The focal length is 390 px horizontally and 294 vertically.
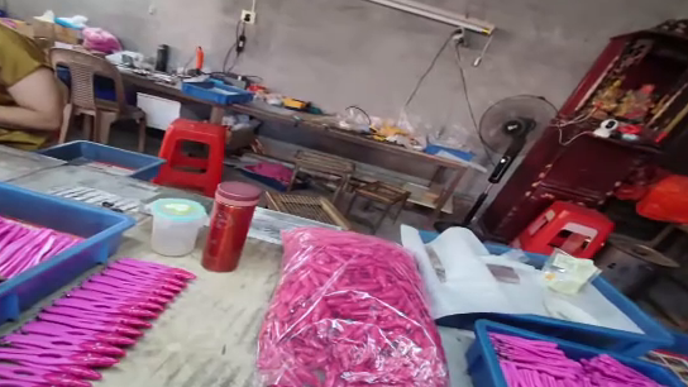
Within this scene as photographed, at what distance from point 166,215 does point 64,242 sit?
14.8cm

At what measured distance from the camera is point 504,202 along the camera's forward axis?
9.839 feet

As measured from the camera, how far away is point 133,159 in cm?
136.1

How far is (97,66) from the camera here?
2.057m

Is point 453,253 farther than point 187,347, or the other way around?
point 453,253

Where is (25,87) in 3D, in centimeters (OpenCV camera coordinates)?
(-85.8, -37.4, 107.2)

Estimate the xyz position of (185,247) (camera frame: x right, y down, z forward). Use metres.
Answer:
(-0.265, 0.121, 0.644)

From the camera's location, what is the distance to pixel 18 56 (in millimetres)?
1015

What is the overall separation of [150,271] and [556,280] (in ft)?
2.655

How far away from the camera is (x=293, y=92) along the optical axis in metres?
2.934

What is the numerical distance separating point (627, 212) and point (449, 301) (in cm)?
335.3

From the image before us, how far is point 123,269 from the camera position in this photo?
0.552 metres

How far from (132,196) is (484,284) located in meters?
0.720

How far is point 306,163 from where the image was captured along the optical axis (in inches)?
88.36

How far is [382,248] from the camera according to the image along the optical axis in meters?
0.628

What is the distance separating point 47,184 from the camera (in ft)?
2.577

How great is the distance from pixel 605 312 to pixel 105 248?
92.2cm

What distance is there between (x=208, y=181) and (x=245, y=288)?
197.3cm

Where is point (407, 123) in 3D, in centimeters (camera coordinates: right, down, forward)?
(43.0, -61.1, 272.5)
